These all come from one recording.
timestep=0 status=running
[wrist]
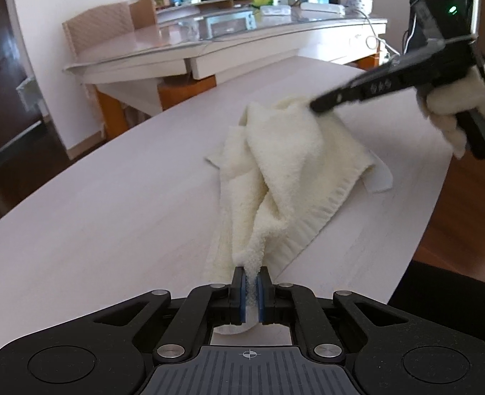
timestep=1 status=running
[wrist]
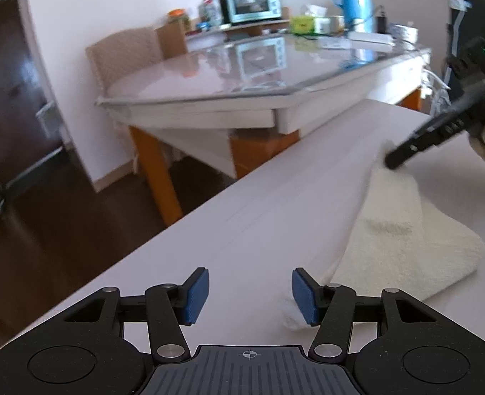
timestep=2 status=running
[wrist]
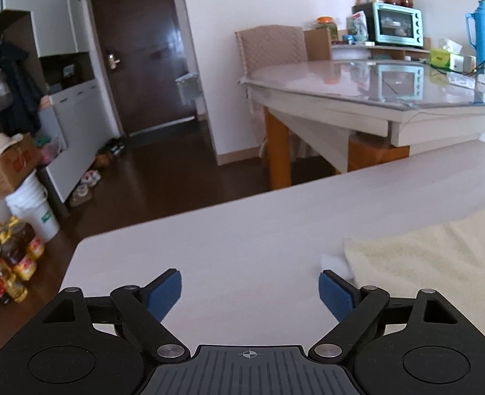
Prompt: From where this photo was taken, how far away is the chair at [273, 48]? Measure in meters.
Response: 1.426

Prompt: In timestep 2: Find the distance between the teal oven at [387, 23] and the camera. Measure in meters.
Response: 1.305

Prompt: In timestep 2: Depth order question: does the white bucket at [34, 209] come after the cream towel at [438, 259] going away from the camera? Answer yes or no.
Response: yes

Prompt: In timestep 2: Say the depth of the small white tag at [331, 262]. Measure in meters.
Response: 0.238

